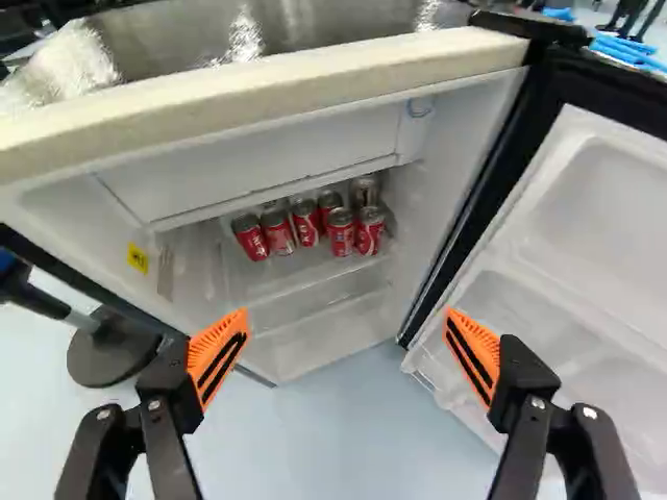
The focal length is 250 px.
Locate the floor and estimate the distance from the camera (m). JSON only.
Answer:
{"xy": [334, 416], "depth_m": 0.743}

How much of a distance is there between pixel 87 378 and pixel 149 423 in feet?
3.29

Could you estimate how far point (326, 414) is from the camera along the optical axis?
0.75 metres

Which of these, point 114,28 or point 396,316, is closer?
point 114,28

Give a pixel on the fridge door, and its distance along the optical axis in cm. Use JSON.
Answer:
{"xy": [585, 207], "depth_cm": 23.0}

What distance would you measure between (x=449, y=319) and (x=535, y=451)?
8.8 centimetres

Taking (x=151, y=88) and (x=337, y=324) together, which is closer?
(x=151, y=88)

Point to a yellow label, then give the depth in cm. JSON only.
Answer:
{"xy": [138, 258], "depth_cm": 27.3}

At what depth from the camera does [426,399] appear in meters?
0.76

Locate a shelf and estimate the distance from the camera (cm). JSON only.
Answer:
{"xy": [292, 273], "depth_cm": 54.3}

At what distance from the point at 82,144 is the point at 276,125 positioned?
0.380 ft

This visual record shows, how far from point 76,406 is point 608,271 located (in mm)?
1319

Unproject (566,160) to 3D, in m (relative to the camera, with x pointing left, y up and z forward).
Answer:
(-0.186, 0.084, 0.205)

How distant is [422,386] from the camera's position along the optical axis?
0.78 metres

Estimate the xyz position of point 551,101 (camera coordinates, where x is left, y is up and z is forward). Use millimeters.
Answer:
(-175, 134, 205)

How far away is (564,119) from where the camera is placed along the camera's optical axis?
0.666ft

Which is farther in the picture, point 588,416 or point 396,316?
point 396,316

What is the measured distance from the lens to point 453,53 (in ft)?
0.60

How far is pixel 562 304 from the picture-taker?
0.835 feet

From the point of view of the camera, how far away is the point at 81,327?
69.9 cm

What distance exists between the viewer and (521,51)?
0.20 metres
